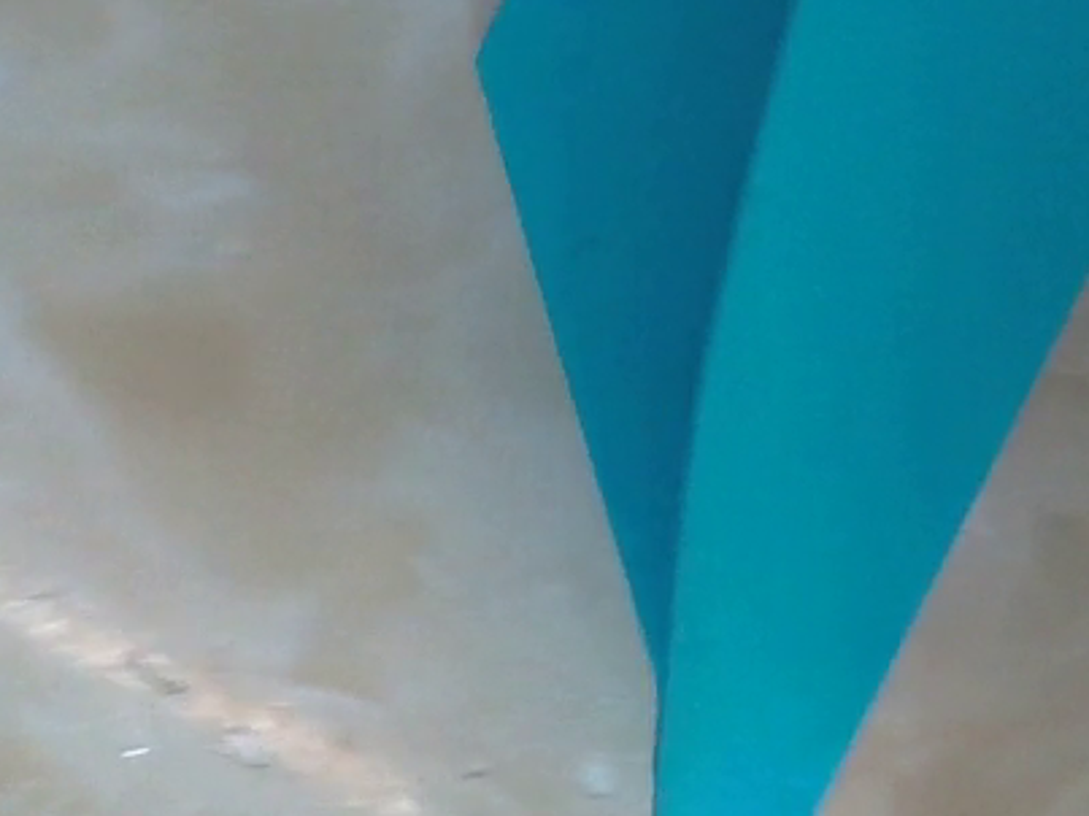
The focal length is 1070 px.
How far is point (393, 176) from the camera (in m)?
0.143
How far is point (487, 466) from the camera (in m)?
0.157
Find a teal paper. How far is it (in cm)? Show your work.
Position in the image: (806, 312)
Edge pixels: (490, 99), (1037, 372)
Span in pixels = √((1037 - 490)² + (372 - 99)²) = 611 px
Real span ≈ 9.4 cm
Depth = focal length · real span / span in pixels = 1070 · 9.4 / 611 = 16.5 cm
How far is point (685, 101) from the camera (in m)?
0.139
